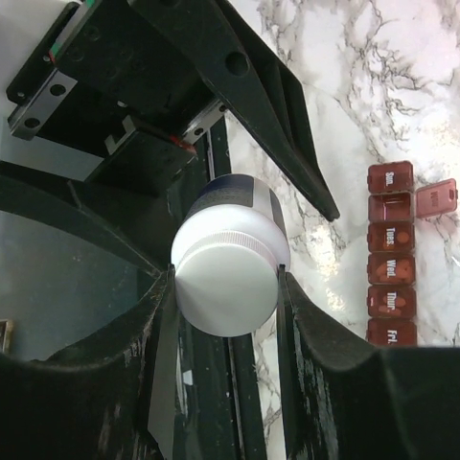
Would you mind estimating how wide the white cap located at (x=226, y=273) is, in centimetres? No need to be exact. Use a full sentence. From the image, the width of the white cap located at (x=226, y=273) is estimated at 4 centimetres.
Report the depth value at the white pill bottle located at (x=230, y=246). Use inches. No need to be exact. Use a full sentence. In this image, the depth of the white pill bottle located at (x=230, y=246) is roughly 5 inches.
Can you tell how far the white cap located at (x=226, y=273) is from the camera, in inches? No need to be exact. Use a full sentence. The z-distance from the camera to the white cap located at (x=226, y=273) is 5 inches.
